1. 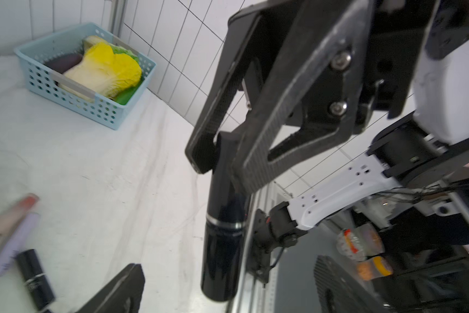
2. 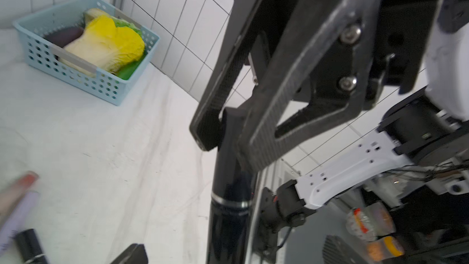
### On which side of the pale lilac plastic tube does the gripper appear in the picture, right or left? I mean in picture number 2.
right

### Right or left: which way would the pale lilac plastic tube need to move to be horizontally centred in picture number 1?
right

